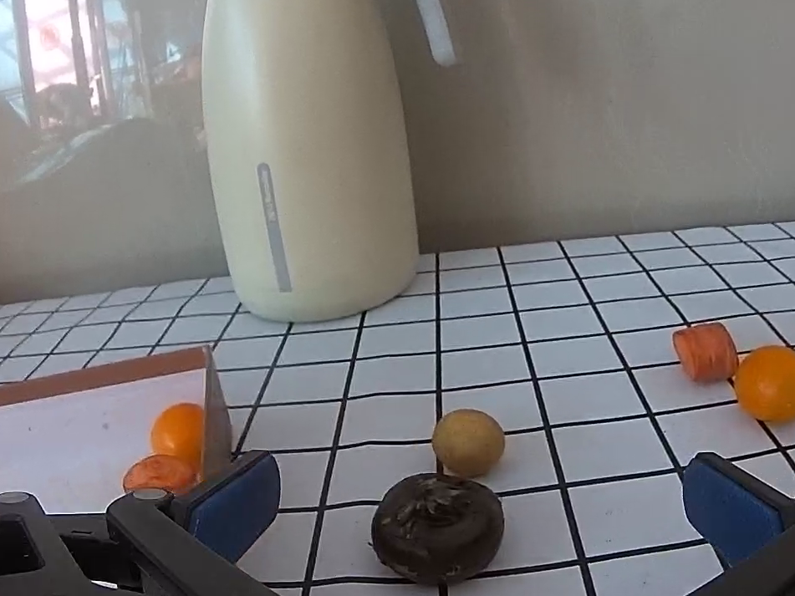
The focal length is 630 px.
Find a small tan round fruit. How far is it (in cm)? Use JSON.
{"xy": [469, 442], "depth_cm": 23.9}
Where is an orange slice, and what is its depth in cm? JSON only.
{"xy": [160, 471], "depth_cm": 20.8}
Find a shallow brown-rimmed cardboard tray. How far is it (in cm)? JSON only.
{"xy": [7, 394], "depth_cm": 23.9}
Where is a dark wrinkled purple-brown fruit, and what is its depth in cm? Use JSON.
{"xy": [438, 530], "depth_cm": 19.1}
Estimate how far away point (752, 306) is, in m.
0.37
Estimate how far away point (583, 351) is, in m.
0.33
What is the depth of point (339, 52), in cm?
34.2
